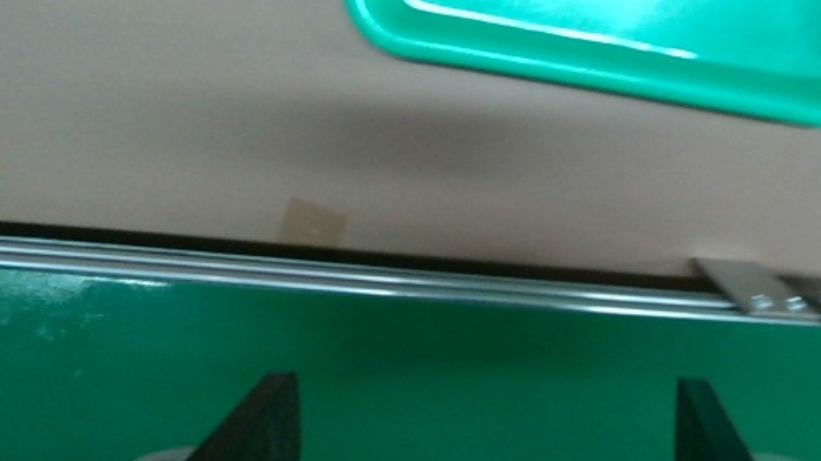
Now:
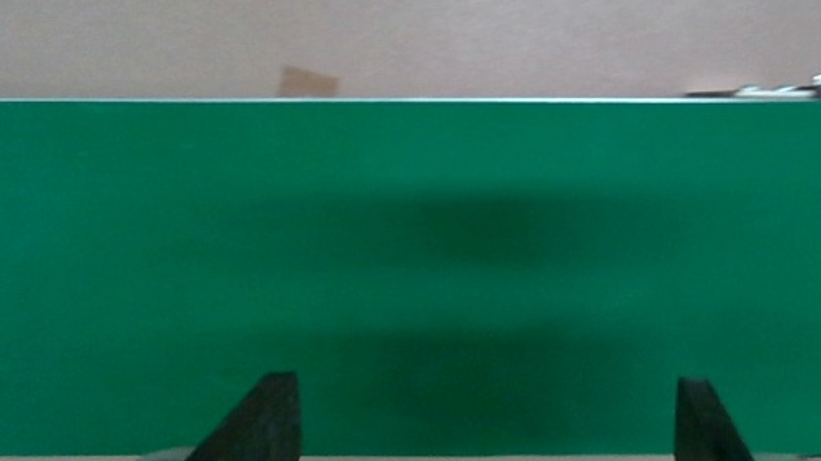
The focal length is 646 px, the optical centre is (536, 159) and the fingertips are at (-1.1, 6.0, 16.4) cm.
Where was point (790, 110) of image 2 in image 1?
[795, 332]
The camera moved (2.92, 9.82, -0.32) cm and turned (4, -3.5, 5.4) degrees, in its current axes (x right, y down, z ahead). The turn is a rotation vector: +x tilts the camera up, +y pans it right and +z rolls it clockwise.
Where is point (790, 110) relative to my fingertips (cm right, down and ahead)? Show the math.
Same point in image 1: (795, 332)
Lens distortion: small
Without the rotation = (795, 332) rotated by (-4, 3.5, -5.4) degrees = (866, 358)
Disparity in y = 358 - 110 = 248 px
Pixels from centre = 358 - 159 = 199 px
Depth = (focal length * move down - pixels from centre * move ahead) / disparity = (646 * 9.82 - 199 * (-0.32)) / 248 = (6343.72 - (-63.68)) / 248 = 6407.4 / 248 = 25.8 cm
Right of the camera = (x - centre x) * depth / focal length = (790 - 536) * 25.8 / 646 = 10.1 cm
Down from the camera = (y - centre y) * depth / focal length = (110 - 159) * 25.8 / 646 = -2.0 cm
From the fingertips = (right, down, depth) - fingertips = (10.1, -2.0, 25.8) - (-1.1, 6.0, 16.4) = (11.2, -8.0, 9.4) cm
If I closed now, would that point be between the fingertips? no
